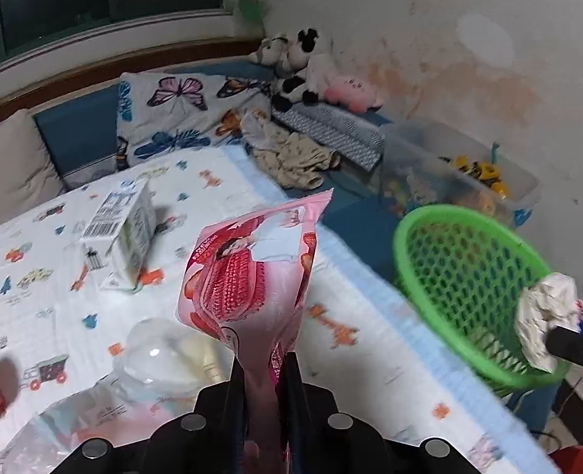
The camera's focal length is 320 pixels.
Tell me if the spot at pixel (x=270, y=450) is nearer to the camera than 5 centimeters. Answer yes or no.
No.

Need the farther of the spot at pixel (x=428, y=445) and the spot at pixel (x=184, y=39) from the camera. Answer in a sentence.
My answer is the spot at pixel (x=184, y=39).

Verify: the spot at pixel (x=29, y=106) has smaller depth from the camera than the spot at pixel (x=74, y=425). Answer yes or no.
No.

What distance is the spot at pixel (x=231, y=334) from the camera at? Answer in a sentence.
The camera is 9.9 centimeters from the spot at pixel (x=231, y=334).

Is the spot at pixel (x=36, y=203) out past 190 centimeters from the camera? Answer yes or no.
No.

